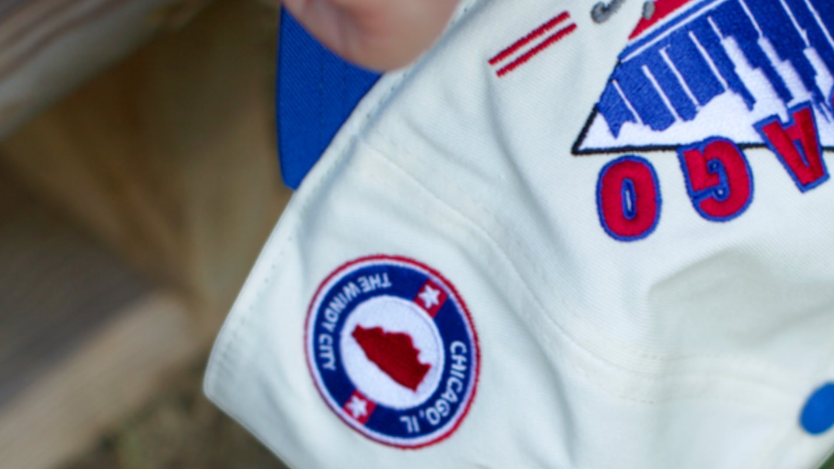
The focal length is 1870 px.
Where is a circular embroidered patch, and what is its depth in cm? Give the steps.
Location: (392, 350)
Edges: (350, 262), (438, 439)
Apparent size = sqrt((438 - 350)**2 + (439 - 262)**2) = 198 px
Real size ~ 4.7 cm
Depth = focal length * real size / apparent size = 1870 * 4.7 / 198 = 44.4 cm
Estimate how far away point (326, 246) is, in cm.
44.5
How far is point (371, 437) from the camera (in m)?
0.45
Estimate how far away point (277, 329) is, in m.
0.45
